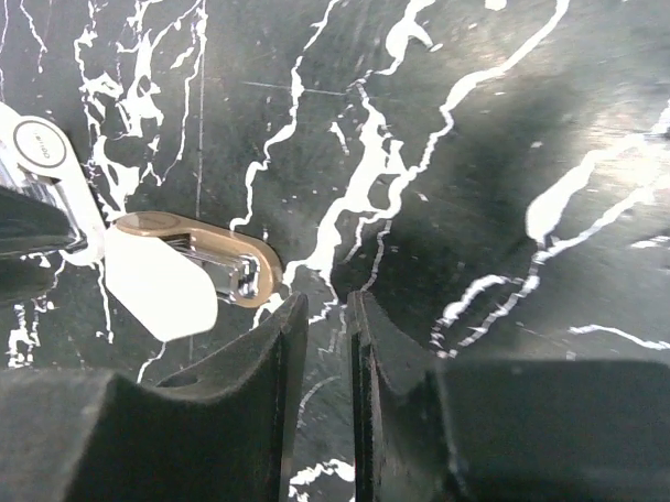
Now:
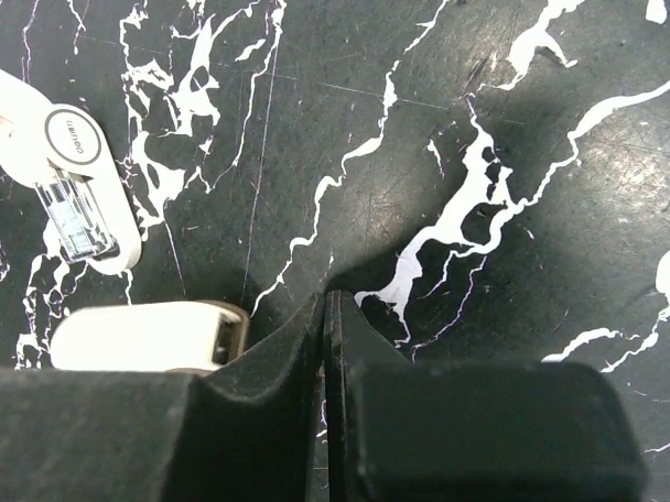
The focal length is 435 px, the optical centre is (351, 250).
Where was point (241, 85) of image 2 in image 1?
[178, 88]
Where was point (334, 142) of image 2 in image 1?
[257, 131]
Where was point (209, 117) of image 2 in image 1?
[154, 118]
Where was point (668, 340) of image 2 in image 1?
[547, 281]
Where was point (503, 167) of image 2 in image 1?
[394, 141]
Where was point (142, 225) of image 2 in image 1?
[108, 219]
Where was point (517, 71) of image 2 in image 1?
[394, 57]
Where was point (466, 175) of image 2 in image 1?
[364, 151]
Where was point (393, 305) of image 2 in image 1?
[319, 271]
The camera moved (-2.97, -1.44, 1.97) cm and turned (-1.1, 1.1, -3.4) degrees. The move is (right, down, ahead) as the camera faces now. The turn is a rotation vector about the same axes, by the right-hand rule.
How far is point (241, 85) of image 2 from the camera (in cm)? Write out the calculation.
In image 1: (178, 88)
Lens distortion: small
Without the rotation = (178, 88) rotated by (1.1, -1.1, 3.4) degrees = (177, 67)
Shift in x = 177 - 241 = -64 px
Pixels from centre = 177 - 351 = -174 px
Depth = (focal length · move right - pixels from centre · move ahead) / shift = (435 · (-2.97) - (-174) · 1.97) / (-64) = (-1291.95 - (-342.78)) / (-64) = -949.17 / (-64) = 14.8 cm
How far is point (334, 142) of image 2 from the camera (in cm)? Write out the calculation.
In image 1: (257, 131)
Lens distortion: small
Without the rotation = (257, 131) rotated by (1.1, -1.1, 3.4) degrees = (255, 116)
Shift in x = 255 - 334 = -79 px
Pixels from centre = 255 - 351 = -96 px
Depth = (focal length · move right - pixels from centre · move ahead) / shift = (435 · (-2.97) - (-96) · 1.97) / (-79) = (-1291.95 - (-189.12)) / (-79) = -1102.83 / (-79) = 14.0 cm
